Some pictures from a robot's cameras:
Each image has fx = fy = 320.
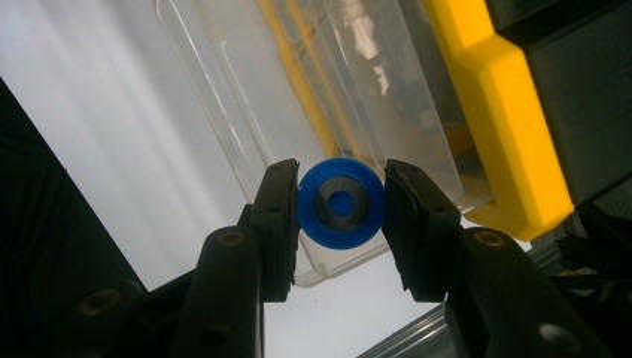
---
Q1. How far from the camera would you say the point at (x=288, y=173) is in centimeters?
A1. 9.8 cm

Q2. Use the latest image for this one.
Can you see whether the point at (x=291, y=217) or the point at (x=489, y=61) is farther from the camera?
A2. the point at (x=489, y=61)

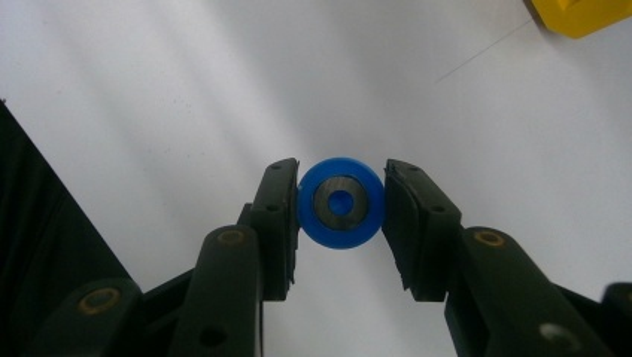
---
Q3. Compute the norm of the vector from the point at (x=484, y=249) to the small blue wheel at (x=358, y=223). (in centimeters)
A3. 3.2 cm

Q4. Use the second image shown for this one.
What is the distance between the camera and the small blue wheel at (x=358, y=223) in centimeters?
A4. 8.9 cm

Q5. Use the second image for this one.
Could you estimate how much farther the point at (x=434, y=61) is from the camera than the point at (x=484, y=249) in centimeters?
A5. 11.5 cm

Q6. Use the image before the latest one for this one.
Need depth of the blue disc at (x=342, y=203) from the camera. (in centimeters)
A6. 8.9 cm

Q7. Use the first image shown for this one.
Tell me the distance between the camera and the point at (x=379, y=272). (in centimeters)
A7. 45.8 cm

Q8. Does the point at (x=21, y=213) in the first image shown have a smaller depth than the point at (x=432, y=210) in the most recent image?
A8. no

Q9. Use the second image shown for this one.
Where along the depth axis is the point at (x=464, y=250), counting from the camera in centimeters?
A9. 6.9 cm

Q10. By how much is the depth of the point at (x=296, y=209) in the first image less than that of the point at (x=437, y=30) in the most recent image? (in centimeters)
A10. 9.1 cm

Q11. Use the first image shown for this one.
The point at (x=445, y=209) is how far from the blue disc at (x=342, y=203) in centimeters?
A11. 2.6 cm

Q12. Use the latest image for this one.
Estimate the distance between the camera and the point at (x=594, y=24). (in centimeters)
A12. 14.9 cm

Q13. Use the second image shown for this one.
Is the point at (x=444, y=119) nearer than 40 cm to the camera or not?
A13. yes

